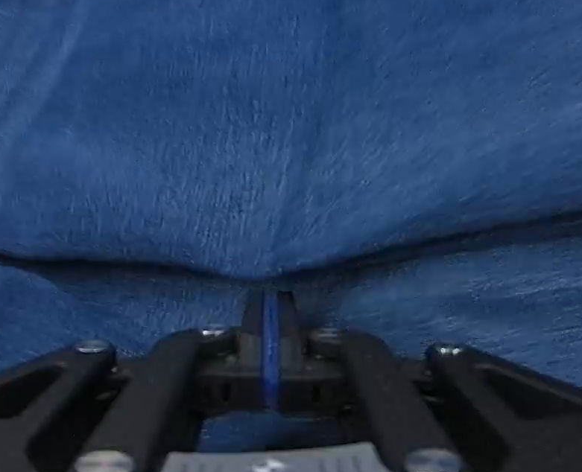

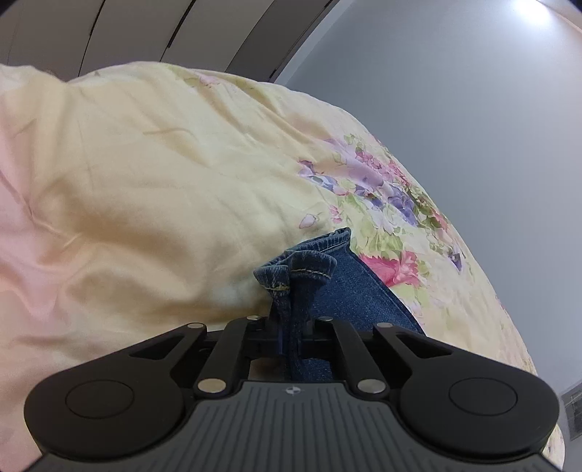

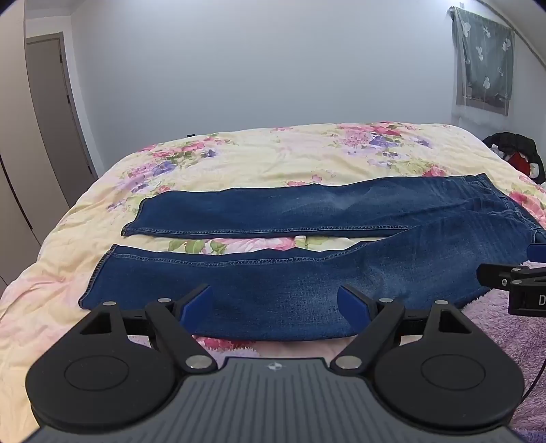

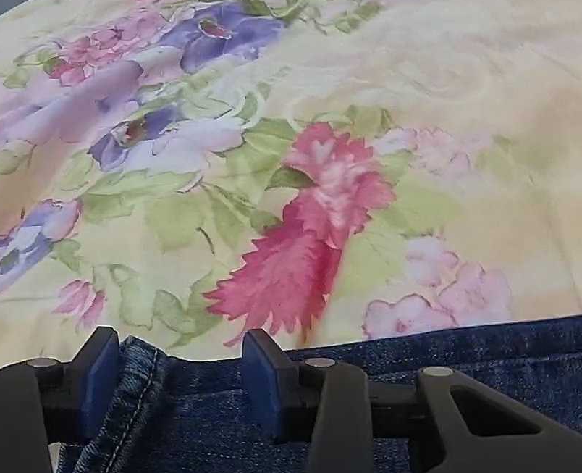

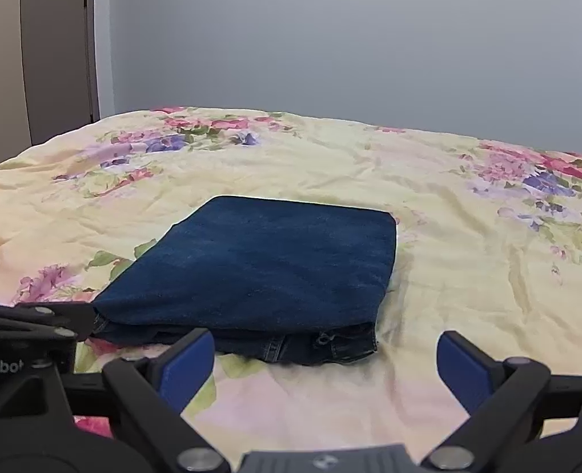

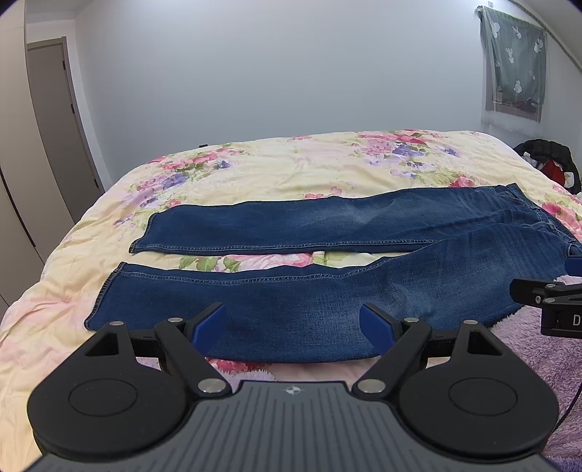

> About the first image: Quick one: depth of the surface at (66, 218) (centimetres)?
19.1 centimeters
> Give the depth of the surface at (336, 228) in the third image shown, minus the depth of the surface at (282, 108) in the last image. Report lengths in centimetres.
-156.2 centimeters
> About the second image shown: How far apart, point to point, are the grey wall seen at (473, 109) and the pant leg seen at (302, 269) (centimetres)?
209.0 centimeters
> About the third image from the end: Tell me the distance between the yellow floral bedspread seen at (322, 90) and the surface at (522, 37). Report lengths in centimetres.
15.4 centimeters
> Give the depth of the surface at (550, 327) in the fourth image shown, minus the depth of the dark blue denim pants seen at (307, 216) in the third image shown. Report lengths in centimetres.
-36.3 centimeters
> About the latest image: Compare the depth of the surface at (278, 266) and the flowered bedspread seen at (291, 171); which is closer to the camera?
The surface at (278, 266)
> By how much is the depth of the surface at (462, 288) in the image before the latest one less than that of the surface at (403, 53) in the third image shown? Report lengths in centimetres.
114.0 centimeters
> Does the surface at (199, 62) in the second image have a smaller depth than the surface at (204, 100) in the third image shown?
Yes
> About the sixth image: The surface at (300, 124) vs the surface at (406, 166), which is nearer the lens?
The surface at (406, 166)
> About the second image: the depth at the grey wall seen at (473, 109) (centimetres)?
143.7 centimeters
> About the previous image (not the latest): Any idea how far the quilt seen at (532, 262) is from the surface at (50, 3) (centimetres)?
301.8 centimeters
